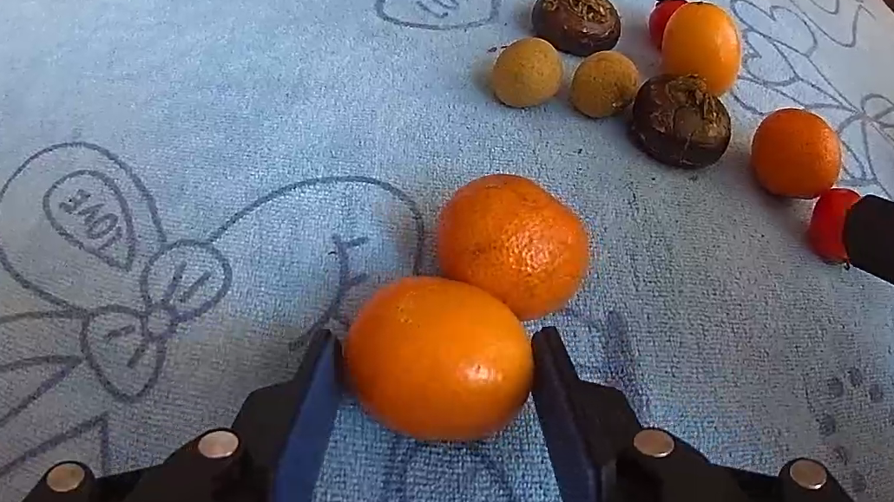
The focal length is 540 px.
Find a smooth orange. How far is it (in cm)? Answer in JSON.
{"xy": [438, 359], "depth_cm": 10.2}
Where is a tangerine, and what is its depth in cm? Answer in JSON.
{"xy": [699, 34], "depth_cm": 19.8}
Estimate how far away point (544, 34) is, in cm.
22.9
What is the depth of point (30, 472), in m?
0.09
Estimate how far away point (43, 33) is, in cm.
20.3
